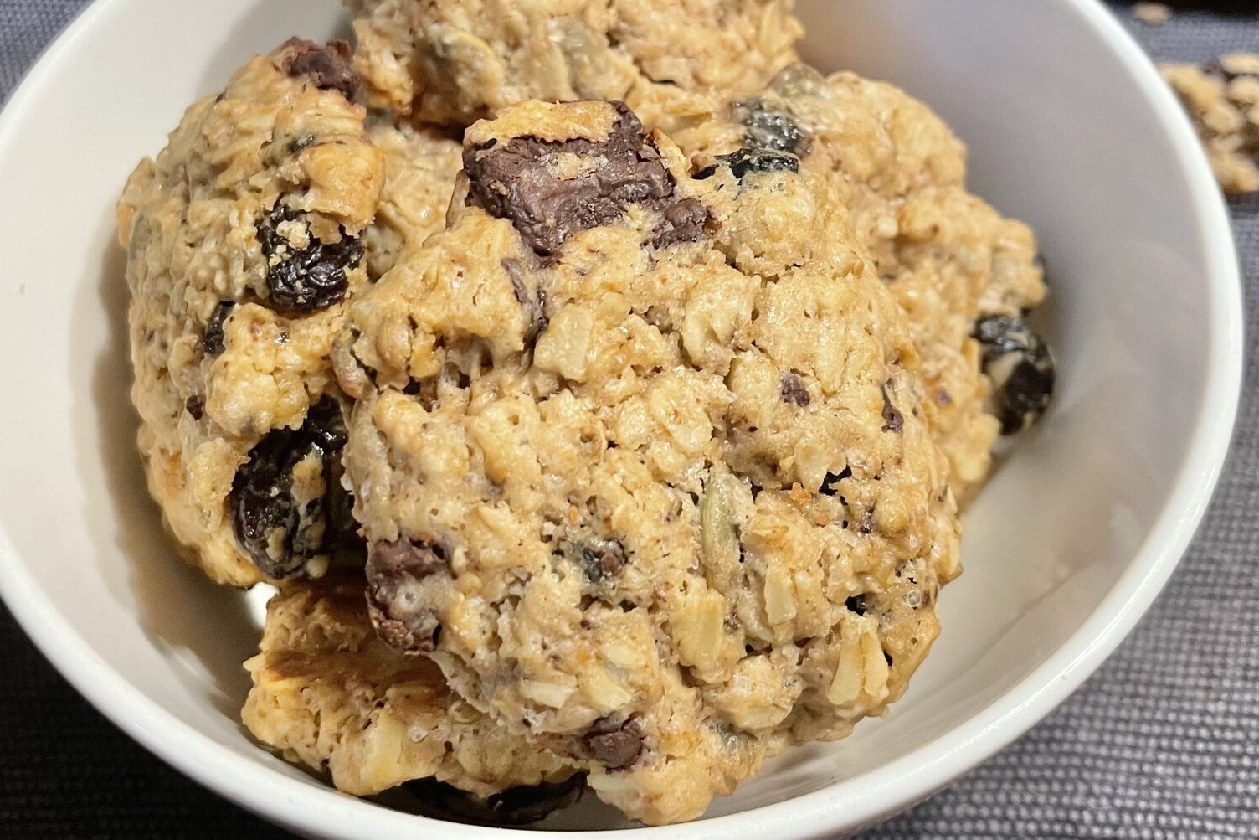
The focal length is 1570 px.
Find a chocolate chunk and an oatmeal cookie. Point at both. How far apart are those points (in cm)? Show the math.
Chocolate chunk: pixel (581, 195), depth ≈ 16.1 cm
Oatmeal cookie: pixel (644, 460), depth ≈ 15.2 cm
Difference in the image plane ≈ 2.7 cm
Depth difference = 16.1 − 15.2 = 0.9 cm
Distance = √(difference in the image plane² + depth difference²) = √(2.7² + 0.9²) = 2.8 cm
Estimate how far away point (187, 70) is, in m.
0.215
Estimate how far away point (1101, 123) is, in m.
0.204
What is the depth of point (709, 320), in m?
0.158
